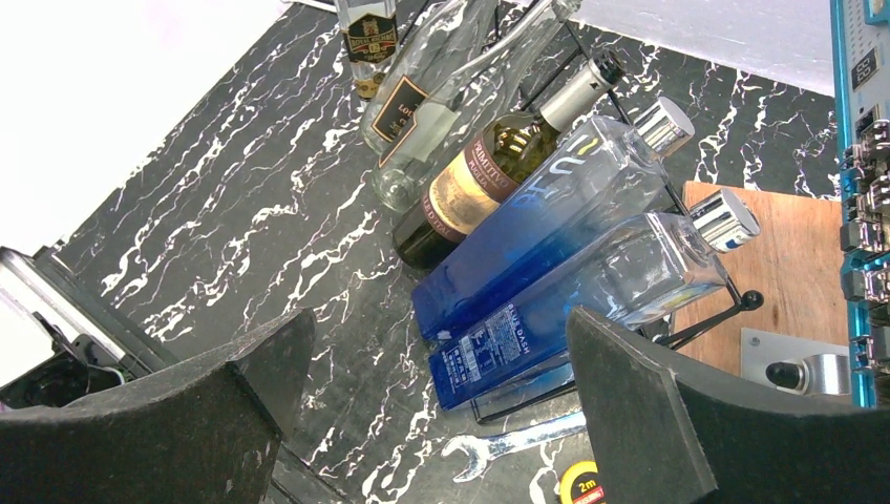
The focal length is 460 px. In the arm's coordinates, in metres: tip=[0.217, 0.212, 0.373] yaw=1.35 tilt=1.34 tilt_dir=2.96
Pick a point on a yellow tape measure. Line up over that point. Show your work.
Yellow tape measure: at (579, 478)
Going straight down, the gripper lands at: (498, 428)
Gap right in the picture ≈ 0.074 m
Gap up in the picture ≈ -0.047 m
Picture right, in the arm's axes = (cos(yaw), sin(yaw)) = (cos(1.35), sin(1.35)) = (0.219, 0.976)
Picture up, in the arm's axes = (-sin(yaw), cos(yaw)) = (-0.976, 0.219)
Move = gap right × picture right + gap up × picture up = 0.074 × (0.219, 0.976) + (-0.047) × (-0.976, 0.219) = (0.062, 0.062) m
Goal = tip + move = (0.217, 0.212) + (0.062, 0.062) = (0.279, 0.274) m
Distance to move = √(0.062² + 0.062²) = 0.088 m
Lined up before the move (within 0.02 m)? 0.088 ≥ 0.02, so no
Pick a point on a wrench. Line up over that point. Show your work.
Wrench: at (483, 448)
Going straight down, the gripper lands at: (498, 428)
Gap right in the picture ≈ -0.015 m
Gap up in the picture ≈ -0.019 m
Picture right, in the arm's axes = (cos(yaw), sin(yaw)) = (cos(1.35), sin(1.35)) = (0.219, 0.976)
Picture up, in the arm's axes = (-sin(yaw), cos(yaw)) = (-0.976, 0.219)
Move = gap right × picture right + gap up × picture up = -0.015 × (0.219, 0.976) + (-0.019) × (-0.976, 0.219) = (0.015, -0.019) m
Goal = tip + move = (0.217, 0.212) + (0.015, -0.019) = (0.232, 0.193) m
Distance to move = √(0.015² + (-0.019)²) = 0.024 m
Lined up before the move (within 0.02 m)? 0.024 ≥ 0.02, so no
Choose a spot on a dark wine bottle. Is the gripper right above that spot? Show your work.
Dark wine bottle: at (502, 156)
Going straight down, the gripper lands at: (498, 428)
Gap right in the picture ≈ 0.025 m
Gap up in the picture ≈ 0.214 m
Picture right, in the arm's axes = (cos(yaw), sin(yaw)) = (cos(1.35), sin(1.35)) = (0.219, 0.976)
Picture up, in the arm's axes = (-sin(yaw), cos(yaw)) = (-0.976, 0.219)
Move = gap right × picture right + gap up × picture up = 0.025 × (0.219, 0.976) + 0.214 × (-0.976, 0.219) = (-0.203, 0.071) m
Goal = tip + move = (0.217, 0.212) + (-0.203, 0.071) = (0.014, 0.283) m
Distance to move = √((-0.203)² + 0.071²) = 0.215 m
Lined up (within 0.02 m)? 0.215 ≥ 0.02, so no
